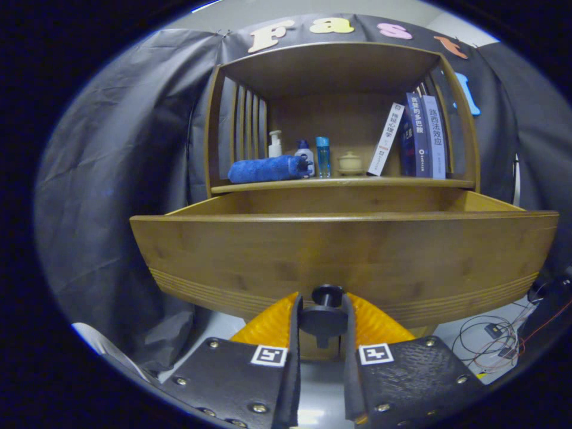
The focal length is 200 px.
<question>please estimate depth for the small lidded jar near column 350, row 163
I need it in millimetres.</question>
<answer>524mm.</answer>
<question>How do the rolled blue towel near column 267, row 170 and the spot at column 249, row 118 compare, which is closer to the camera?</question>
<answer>The rolled blue towel near column 267, row 170.</answer>
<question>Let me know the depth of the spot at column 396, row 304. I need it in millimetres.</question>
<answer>133mm.</answer>
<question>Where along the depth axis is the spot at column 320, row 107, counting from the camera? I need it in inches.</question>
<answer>23.7in.</answer>
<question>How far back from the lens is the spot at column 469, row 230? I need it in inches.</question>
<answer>4.0in.</answer>
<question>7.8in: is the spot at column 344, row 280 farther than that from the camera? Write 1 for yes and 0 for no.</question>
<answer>0</answer>
